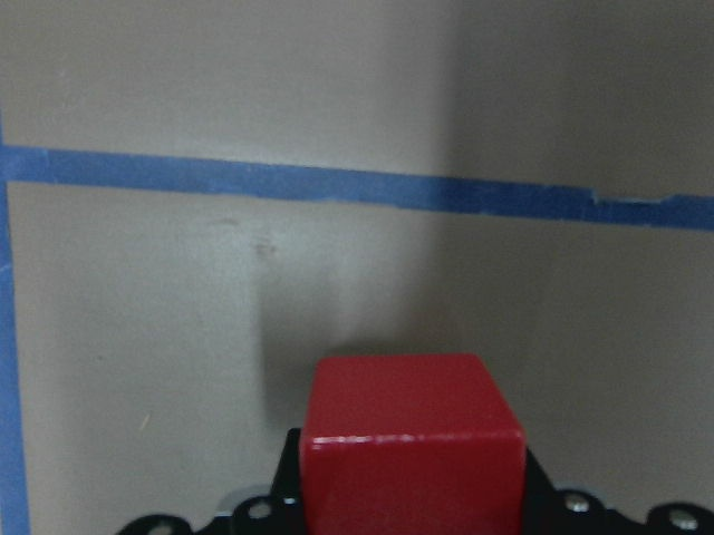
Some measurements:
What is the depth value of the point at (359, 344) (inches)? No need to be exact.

About 6in.

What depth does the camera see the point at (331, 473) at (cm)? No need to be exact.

11cm or so.

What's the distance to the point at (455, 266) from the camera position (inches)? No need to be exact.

Somewhere near 6in.

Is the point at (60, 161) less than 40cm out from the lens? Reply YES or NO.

YES

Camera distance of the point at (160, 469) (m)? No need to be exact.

Roughly 0.17m from the viewpoint.

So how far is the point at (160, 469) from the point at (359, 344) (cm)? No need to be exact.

Roughly 8cm.

